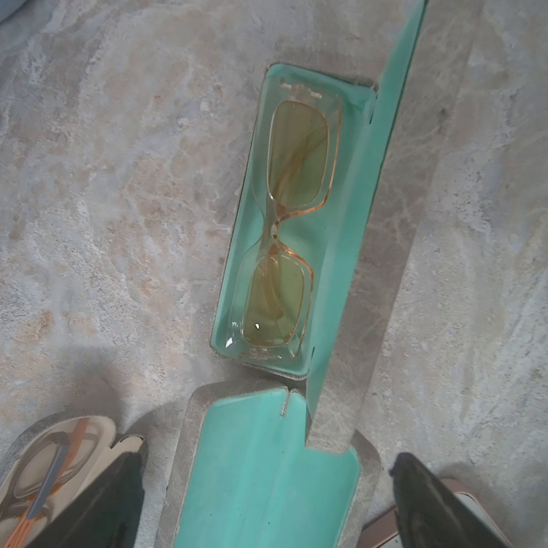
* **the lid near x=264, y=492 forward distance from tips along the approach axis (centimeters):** 6.9
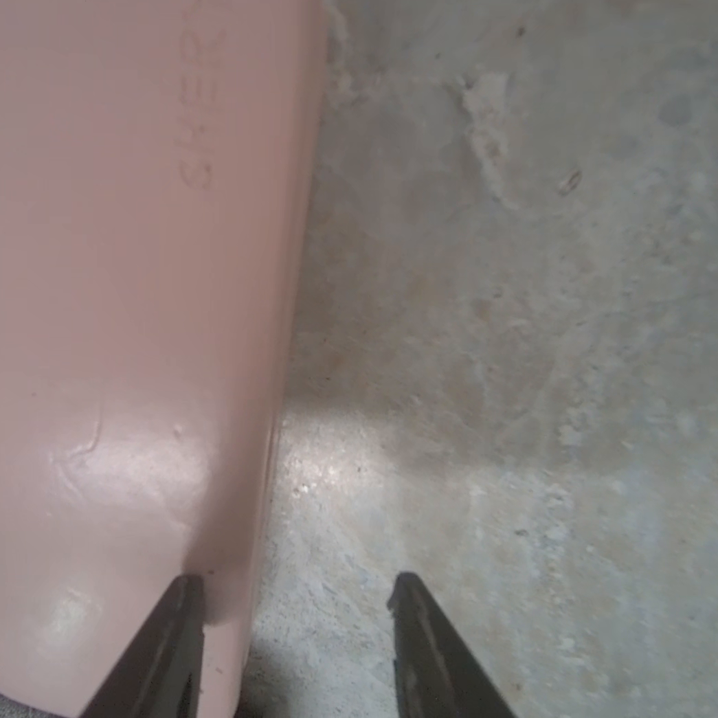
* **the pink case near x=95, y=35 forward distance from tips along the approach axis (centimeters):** 1.7
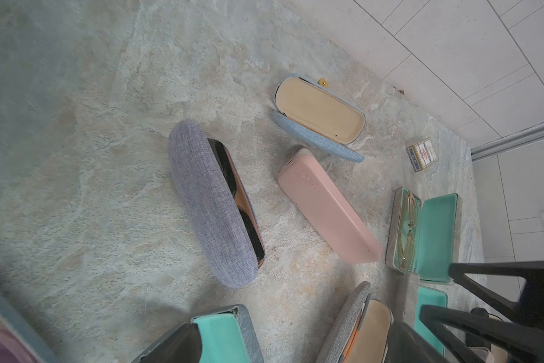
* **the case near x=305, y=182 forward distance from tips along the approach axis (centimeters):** 19.8
